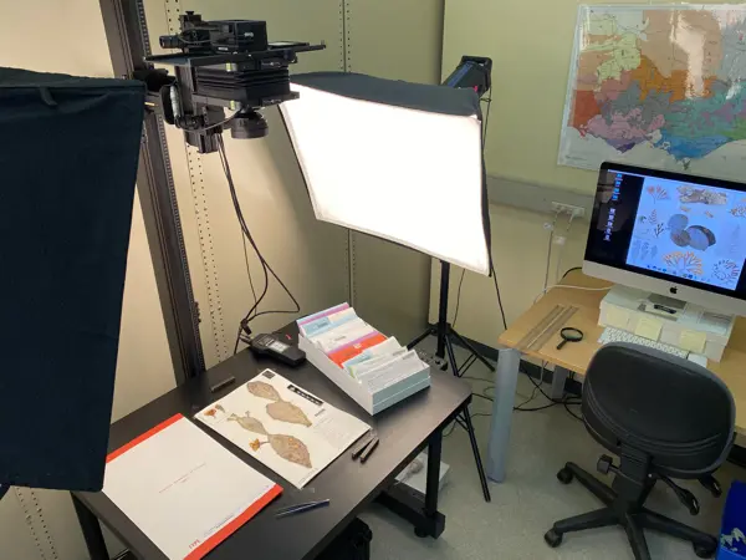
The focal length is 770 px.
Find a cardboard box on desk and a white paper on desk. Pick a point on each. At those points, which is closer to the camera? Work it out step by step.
Cardboard box on desk: at (664, 327), depth ≈ 259.4 cm
White paper on desk: at (284, 426), depth ≈ 219.6 cm
Compare the depths: 219.6 < 259.4
Answer: white paper on desk
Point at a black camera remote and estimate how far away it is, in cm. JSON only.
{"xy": [277, 350], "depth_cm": 246.8}
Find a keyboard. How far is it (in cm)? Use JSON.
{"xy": [639, 341], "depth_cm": 262.1}
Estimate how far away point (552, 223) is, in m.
3.216
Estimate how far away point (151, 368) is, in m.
2.503
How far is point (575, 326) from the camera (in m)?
2.748
